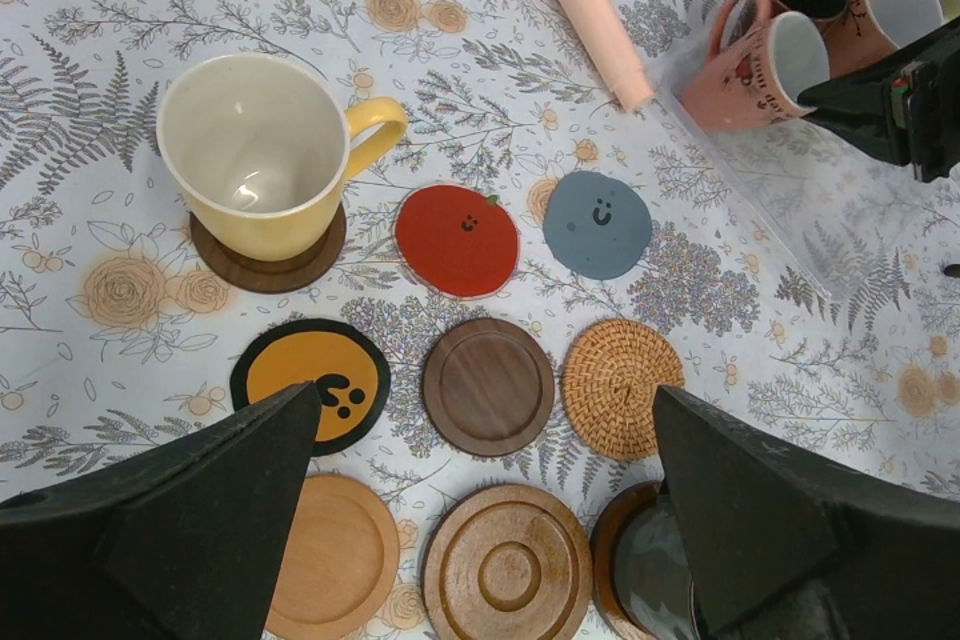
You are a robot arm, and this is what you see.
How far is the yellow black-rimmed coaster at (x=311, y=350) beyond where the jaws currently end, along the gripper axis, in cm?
The yellow black-rimmed coaster at (x=311, y=350) is 12.9 cm ahead.

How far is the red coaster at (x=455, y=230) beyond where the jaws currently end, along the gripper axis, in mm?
About 219 mm.

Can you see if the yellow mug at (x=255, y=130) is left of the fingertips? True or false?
true

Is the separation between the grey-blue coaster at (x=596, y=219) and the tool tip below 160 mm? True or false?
false

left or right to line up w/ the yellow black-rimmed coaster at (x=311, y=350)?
Pretty sure it's left.

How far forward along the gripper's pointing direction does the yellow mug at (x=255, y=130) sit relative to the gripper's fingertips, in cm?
I'd say 20.1 cm.

